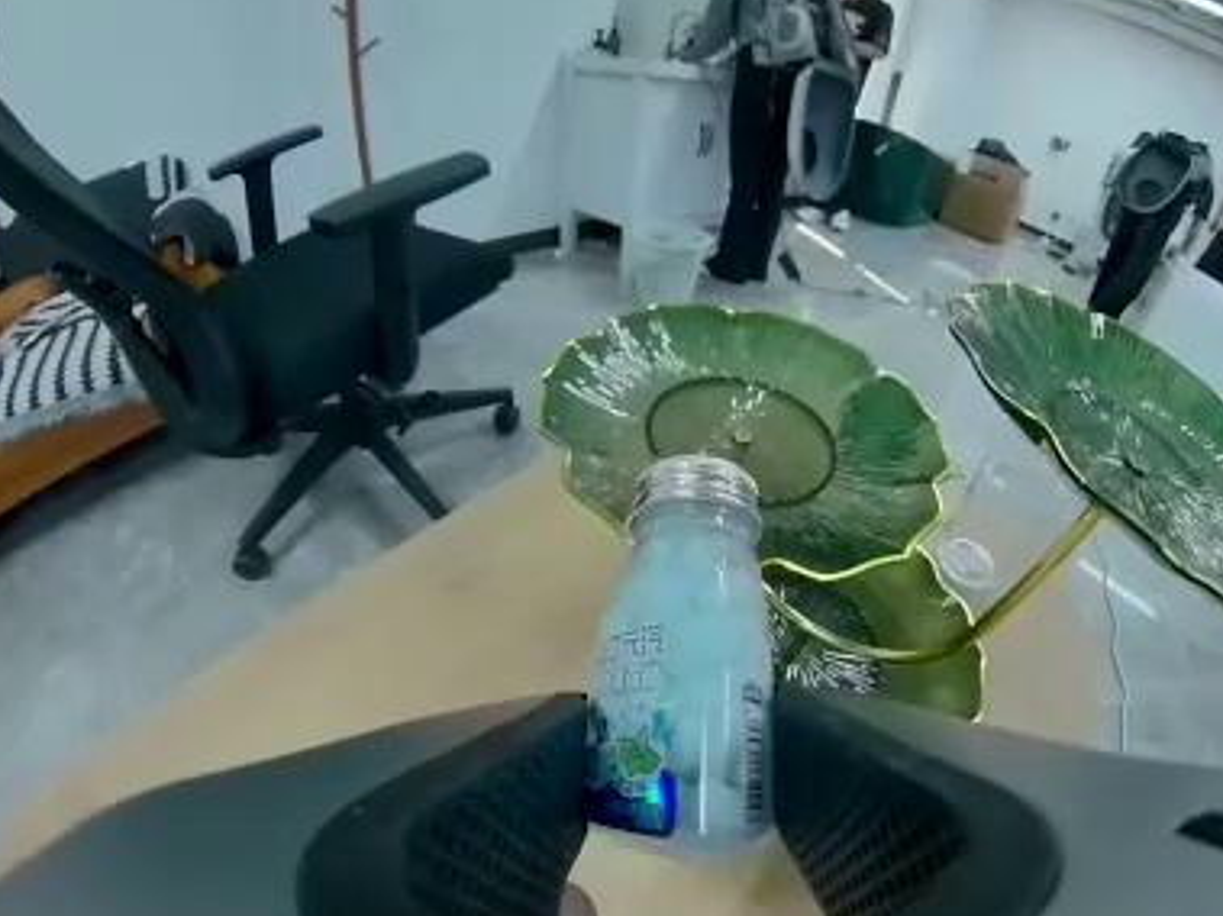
Side to side, the width of the bottle is about 1.4 inches.
